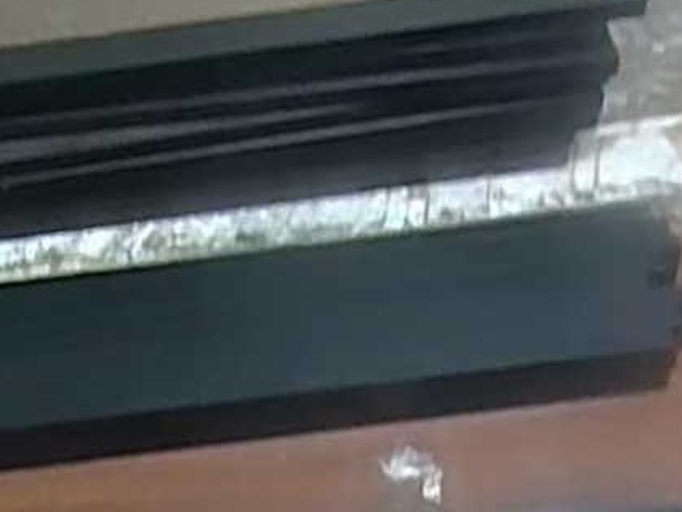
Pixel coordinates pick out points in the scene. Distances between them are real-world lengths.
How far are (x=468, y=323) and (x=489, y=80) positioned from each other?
15.4 cm

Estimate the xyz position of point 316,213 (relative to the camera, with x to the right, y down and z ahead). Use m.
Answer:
(-0.017, -0.028, 0.743)

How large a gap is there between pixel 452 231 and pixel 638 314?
13.2cm

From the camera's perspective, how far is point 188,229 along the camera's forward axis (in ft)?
2.403

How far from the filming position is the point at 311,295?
2.312 feet

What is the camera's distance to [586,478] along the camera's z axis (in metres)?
0.624

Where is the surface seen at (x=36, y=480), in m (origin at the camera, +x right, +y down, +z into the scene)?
(-0.180, 0.133, 0.639)

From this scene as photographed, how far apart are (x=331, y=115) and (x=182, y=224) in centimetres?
12.3

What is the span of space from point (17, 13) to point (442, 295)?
0.522m

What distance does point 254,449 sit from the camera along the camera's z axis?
25.90 inches

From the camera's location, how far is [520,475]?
63.1 centimetres

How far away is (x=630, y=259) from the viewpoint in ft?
2.286

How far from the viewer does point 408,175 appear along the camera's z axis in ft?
2.461

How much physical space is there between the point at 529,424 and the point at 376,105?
0.736 feet

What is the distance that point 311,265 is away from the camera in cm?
71.5

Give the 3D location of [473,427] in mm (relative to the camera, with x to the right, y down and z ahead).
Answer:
(79, 103, 658)

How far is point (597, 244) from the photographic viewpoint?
0.710m

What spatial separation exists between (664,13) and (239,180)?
42.4 centimetres
